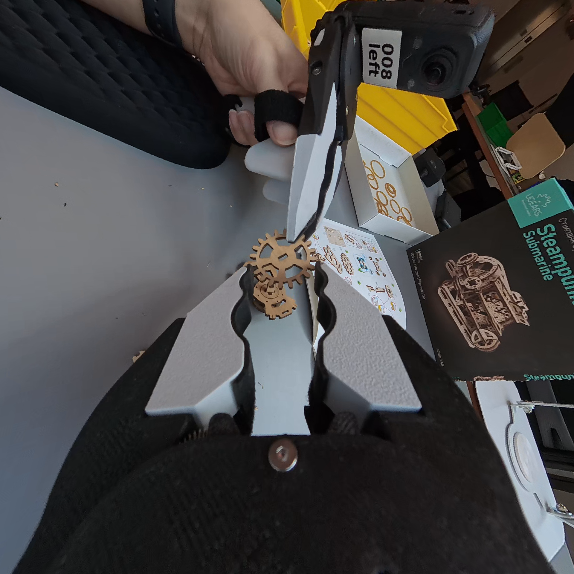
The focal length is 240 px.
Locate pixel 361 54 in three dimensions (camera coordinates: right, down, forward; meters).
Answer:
(0.058, -0.182, 0.189)

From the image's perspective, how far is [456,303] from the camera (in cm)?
31.7

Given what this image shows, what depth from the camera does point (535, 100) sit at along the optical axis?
11.905ft

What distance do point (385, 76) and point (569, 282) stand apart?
0.852ft

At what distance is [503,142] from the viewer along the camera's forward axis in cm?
173.4

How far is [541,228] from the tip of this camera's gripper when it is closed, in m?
0.296

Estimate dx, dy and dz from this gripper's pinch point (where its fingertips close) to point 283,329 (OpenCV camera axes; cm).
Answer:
(-0.1, 5.0, 5.9)

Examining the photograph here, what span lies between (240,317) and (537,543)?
0.303ft

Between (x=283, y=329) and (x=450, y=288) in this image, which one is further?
(x=450, y=288)

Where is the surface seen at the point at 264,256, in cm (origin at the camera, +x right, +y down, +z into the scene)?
(-2.1, -2.9, 22.4)

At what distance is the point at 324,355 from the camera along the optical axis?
0.077 metres

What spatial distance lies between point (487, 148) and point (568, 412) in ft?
4.870

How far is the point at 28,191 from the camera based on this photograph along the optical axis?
0.474 feet

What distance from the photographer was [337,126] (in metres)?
0.192

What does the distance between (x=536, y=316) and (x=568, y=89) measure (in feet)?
6.552

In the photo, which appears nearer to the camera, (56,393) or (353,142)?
(56,393)

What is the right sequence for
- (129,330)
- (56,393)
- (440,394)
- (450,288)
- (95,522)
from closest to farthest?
(95,522), (440,394), (56,393), (129,330), (450,288)

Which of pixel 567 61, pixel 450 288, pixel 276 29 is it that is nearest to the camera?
pixel 276 29

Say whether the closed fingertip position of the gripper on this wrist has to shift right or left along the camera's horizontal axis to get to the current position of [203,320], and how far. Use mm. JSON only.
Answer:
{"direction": "left", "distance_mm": 30}

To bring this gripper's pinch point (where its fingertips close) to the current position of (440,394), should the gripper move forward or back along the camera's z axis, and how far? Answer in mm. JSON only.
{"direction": "back", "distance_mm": 88}

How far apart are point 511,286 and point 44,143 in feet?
1.434

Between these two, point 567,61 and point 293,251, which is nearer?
point 293,251

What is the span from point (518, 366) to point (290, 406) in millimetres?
255

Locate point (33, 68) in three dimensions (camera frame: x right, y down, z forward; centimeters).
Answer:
(-16.0, -13.8, 15.2)

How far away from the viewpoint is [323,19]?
188 mm

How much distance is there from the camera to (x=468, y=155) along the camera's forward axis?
177.0 centimetres

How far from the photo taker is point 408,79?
18.4 centimetres
